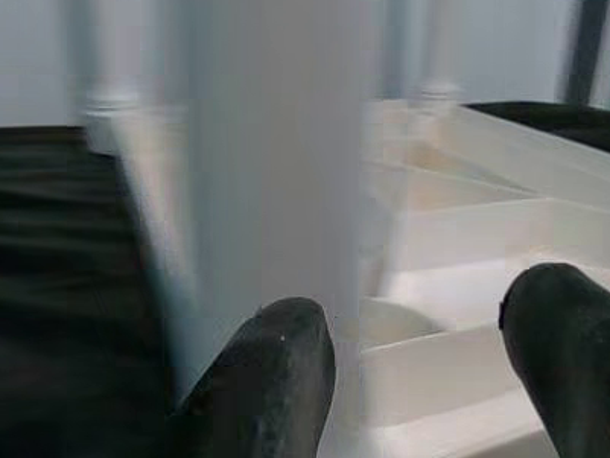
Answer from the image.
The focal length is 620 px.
Question: What distance is pixel (587,314) from the camera at? Answer in a sentence.
Answer: It's 0.077 m away.

Question: What distance is pixel (568,302) from the camera at? Answer in a sentence.
Answer: It's 0.083 m away.

Question: What distance is pixel (571,320) from the camera at? Answer in a sentence.
Answer: It's 0.079 m away.

Question: What distance is pixel (586,6) from the camera at? Answer in a sentence.
Answer: It's 0.851 m away.

Question: What distance is pixel (238,375) from the camera at? Answer in a sentence.
Answer: It's 0.073 m away.

Question: What distance is pixel (574,78) from the camera at? Answer in a sentence.
Answer: It's 0.879 m away.

